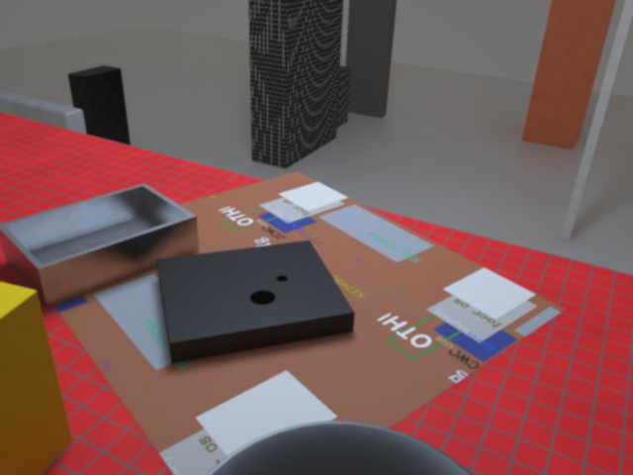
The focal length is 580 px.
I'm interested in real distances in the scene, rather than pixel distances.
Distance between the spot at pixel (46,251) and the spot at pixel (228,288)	0.202 m
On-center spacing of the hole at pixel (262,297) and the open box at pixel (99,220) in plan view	0.185 m
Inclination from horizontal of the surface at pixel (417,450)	26°
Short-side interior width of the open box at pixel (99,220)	0.091 m
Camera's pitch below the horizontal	29°
